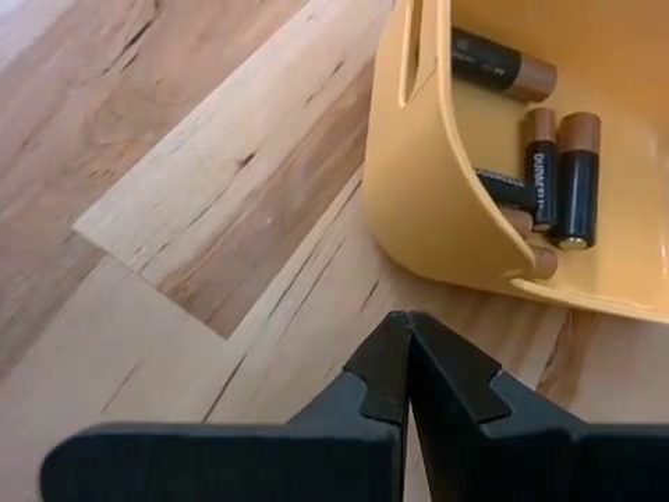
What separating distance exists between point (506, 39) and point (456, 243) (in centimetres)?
10.1

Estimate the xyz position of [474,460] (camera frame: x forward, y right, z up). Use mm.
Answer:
(59, 19, -28)

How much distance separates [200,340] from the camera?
112 millimetres

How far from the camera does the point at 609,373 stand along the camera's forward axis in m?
0.15

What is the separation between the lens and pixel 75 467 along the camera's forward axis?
3.7cm

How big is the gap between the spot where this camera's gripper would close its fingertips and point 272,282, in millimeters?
39

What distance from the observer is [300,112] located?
0.13 meters

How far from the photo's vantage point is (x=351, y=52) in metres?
0.14

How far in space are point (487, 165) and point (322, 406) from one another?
11.5cm

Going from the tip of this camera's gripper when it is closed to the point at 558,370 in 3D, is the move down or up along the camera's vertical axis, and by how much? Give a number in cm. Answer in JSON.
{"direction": "down", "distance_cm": 2.0}

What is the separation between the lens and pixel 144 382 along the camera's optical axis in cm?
10.6

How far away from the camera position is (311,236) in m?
0.13

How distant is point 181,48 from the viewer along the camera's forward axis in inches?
4.98

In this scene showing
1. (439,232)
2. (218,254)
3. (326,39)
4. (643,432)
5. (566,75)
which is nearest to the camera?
(643,432)

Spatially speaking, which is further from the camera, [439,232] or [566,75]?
[566,75]

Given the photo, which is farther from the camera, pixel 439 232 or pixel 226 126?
pixel 226 126

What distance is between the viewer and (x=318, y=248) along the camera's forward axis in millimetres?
127

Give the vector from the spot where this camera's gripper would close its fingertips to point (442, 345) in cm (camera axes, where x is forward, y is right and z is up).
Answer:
(-2.5, 0.1, 0.2)

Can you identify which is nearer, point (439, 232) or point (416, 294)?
point (439, 232)

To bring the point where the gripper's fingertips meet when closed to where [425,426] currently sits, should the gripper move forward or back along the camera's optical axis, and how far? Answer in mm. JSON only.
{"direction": "back", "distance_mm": 24}

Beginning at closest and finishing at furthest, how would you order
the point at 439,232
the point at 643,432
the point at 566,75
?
1. the point at 643,432
2. the point at 439,232
3. the point at 566,75

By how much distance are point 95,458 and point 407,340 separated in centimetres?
6.0

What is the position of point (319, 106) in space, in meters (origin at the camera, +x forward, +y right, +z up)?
(0.137, -0.004, 0.043)

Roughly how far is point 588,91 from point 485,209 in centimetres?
12.8

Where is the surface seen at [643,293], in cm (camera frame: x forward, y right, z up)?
(16.2, 11.8, -1.6)

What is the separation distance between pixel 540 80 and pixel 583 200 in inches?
1.79

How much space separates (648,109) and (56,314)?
0.21 metres
